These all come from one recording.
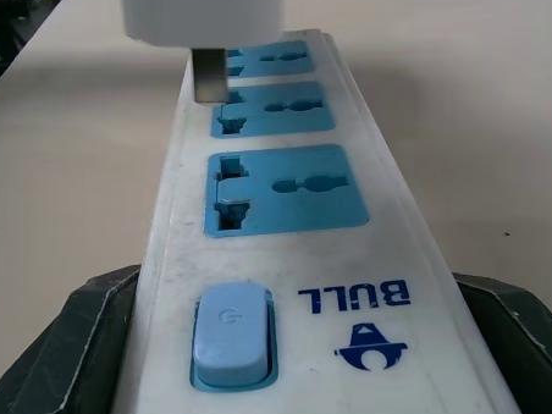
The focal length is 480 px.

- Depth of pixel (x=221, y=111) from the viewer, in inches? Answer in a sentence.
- Along the camera's viewing axis, pixel (x=221, y=111) is 5.1 inches out.
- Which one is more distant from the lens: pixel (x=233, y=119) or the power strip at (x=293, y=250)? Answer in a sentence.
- Checking pixel (x=233, y=119) against the power strip at (x=293, y=250), the farther from the camera turns out to be pixel (x=233, y=119).
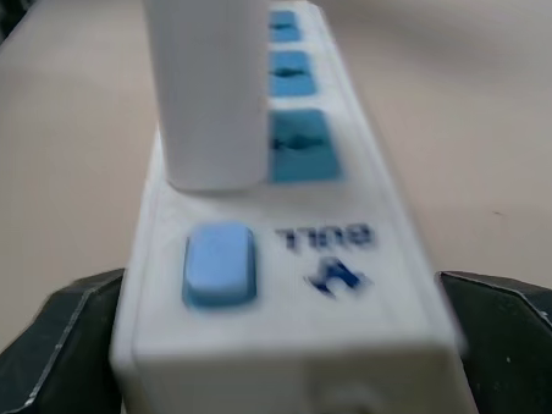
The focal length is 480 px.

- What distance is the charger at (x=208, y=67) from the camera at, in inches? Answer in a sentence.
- The camera depth at the charger at (x=208, y=67) is 3.6 inches.
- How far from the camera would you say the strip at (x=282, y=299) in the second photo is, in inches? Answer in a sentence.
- From the lens, the strip at (x=282, y=299) in the second photo is about 3.3 inches away.
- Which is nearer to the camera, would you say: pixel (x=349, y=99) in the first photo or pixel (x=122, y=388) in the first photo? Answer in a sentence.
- Of pixel (x=349, y=99) in the first photo and pixel (x=122, y=388) in the first photo, the one in front from the camera's view is pixel (x=122, y=388) in the first photo.
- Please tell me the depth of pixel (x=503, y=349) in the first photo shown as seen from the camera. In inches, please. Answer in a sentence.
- From where the picture was taken, pixel (x=503, y=349) in the first photo shown is about 2.8 inches away.
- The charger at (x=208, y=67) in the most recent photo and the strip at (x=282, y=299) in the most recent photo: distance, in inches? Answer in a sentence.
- From the charger at (x=208, y=67) in the most recent photo to the strip at (x=282, y=299) in the most recent photo it is 1.8 inches.
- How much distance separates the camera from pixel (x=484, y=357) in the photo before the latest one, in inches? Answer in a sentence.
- The camera sees pixel (x=484, y=357) in the photo before the latest one at a depth of 2.6 inches.
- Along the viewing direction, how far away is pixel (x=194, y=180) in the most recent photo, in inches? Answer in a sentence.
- Measured from the camera, pixel (x=194, y=180) in the most recent photo is 4.1 inches away.
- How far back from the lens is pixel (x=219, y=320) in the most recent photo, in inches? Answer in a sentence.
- In camera coordinates, pixel (x=219, y=320) in the most recent photo has a depth of 3.1 inches.
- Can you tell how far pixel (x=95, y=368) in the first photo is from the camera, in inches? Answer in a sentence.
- From where the picture was taken, pixel (x=95, y=368) in the first photo is about 2.4 inches away.
